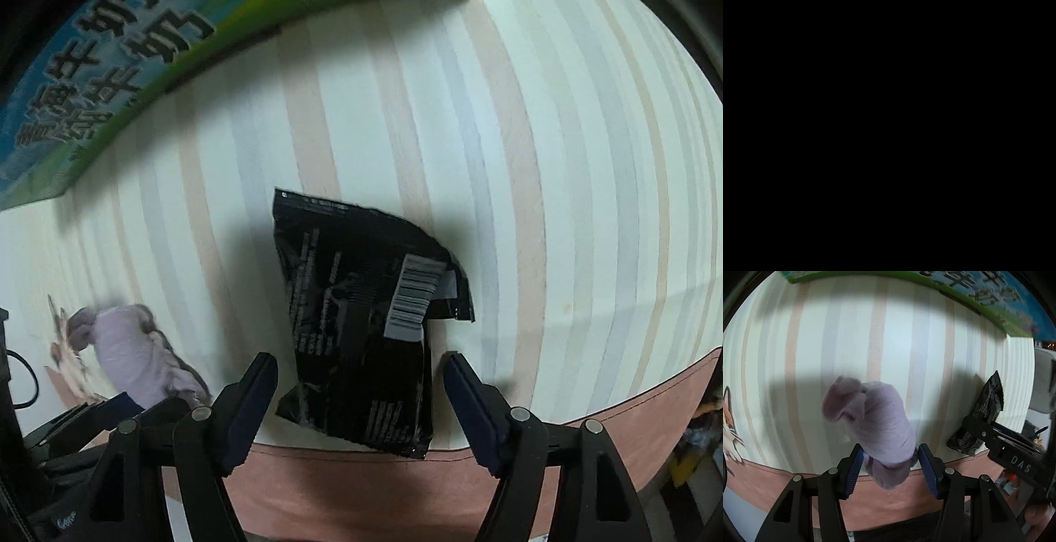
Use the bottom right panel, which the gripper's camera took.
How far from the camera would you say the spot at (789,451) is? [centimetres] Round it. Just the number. 8
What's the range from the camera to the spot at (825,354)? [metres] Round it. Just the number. 0.07
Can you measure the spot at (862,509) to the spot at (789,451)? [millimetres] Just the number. 114
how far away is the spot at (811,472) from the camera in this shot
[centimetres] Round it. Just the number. 9
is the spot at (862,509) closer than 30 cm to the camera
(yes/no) yes
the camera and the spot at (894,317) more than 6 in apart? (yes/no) no
